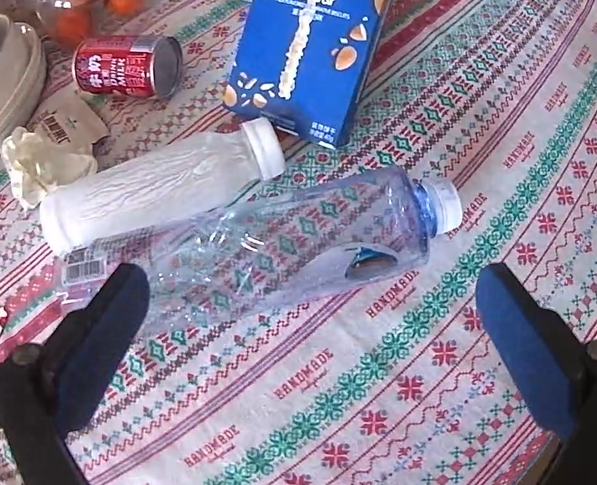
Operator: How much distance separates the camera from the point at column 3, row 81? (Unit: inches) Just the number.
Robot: 10.1
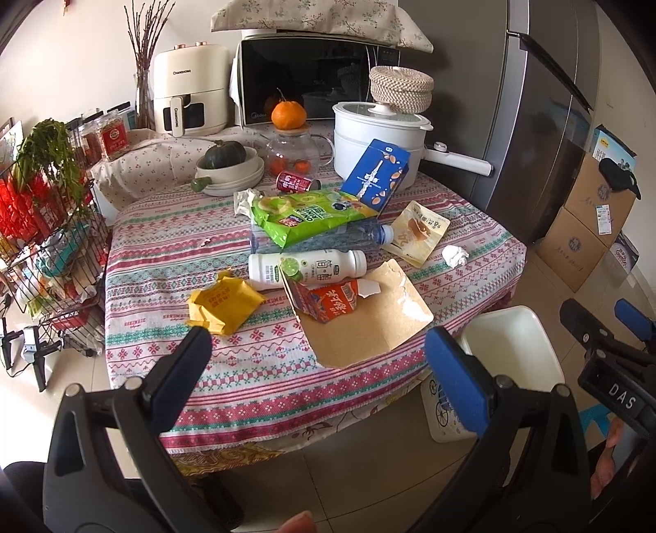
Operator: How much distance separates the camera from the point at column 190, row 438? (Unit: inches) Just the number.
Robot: 7.5
